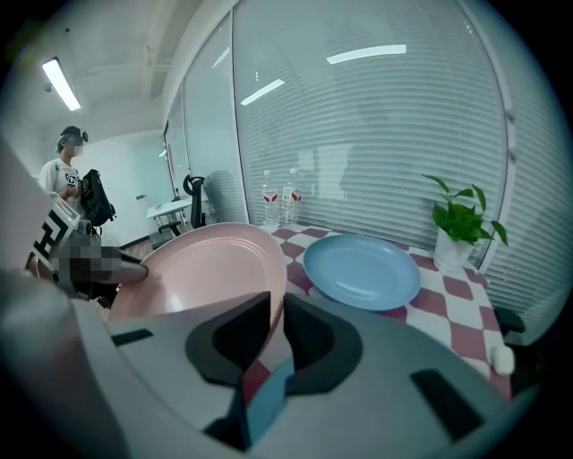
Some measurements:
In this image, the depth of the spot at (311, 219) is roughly 58 cm.
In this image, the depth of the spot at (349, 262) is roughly 30 cm.
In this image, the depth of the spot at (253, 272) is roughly 16 cm.
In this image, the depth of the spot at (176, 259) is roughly 18 cm.
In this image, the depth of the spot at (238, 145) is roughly 69 cm.
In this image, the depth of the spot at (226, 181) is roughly 90 cm.
